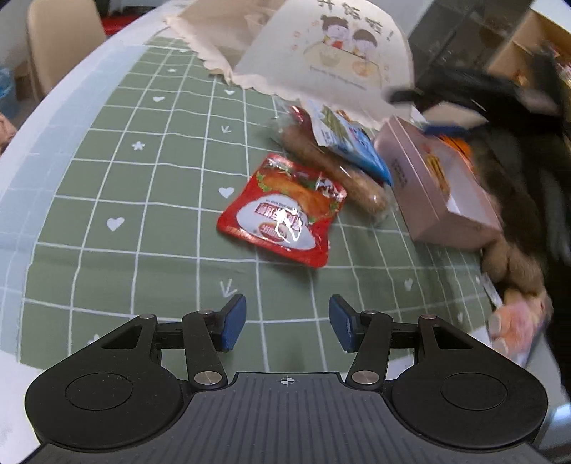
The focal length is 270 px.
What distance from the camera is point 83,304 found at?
0.457 ft

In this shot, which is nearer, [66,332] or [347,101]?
[66,332]

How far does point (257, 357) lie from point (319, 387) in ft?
0.421

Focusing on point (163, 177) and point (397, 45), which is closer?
point (163, 177)

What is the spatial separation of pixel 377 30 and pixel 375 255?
44.3cm

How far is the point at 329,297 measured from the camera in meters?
0.222

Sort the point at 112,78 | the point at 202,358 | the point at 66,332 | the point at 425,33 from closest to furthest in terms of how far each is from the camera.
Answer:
the point at 202,358 < the point at 66,332 < the point at 112,78 < the point at 425,33

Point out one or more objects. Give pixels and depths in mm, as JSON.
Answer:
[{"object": "red snack pouch", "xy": [284, 211], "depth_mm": 227}, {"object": "brown plush toy", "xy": [514, 257], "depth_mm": 302}, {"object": "long wrapped sausage-like snack", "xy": [335, 171], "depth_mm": 288}, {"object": "pink box", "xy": [428, 189], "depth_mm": 297}, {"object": "blue seaweed pack", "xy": [348, 143], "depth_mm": 277}]

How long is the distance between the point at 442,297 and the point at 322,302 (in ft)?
0.578

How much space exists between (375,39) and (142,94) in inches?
16.70

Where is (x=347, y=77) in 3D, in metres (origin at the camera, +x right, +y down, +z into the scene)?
(0.111, -0.284, 0.411)

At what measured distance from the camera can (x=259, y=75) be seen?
1.237ft

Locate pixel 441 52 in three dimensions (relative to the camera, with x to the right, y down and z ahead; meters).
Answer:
(1.029, -1.215, 1.225)

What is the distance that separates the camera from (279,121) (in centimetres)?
34.0

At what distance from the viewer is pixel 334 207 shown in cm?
26.5

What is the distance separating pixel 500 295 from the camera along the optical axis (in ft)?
1.055

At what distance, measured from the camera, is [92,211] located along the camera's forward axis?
0.577ft

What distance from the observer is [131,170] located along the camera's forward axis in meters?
0.211
